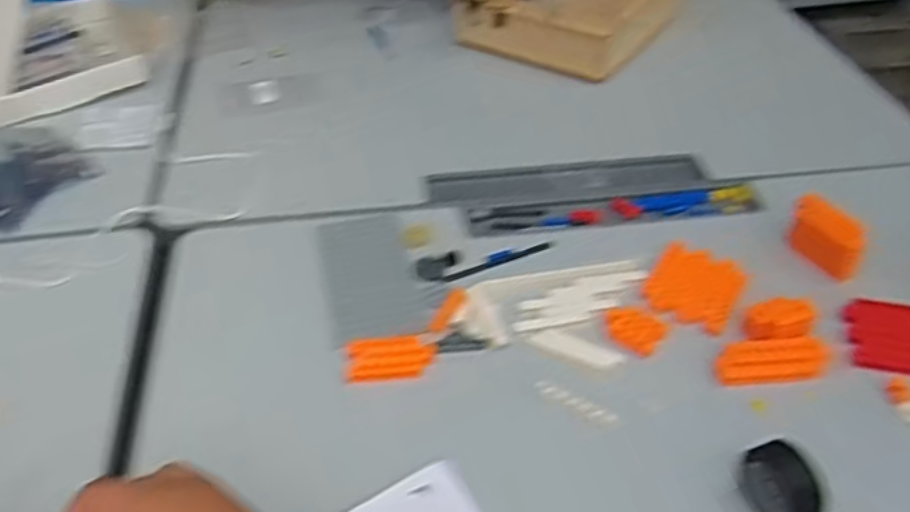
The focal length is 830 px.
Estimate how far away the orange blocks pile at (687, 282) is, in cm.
58.8
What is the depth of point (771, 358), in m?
0.521
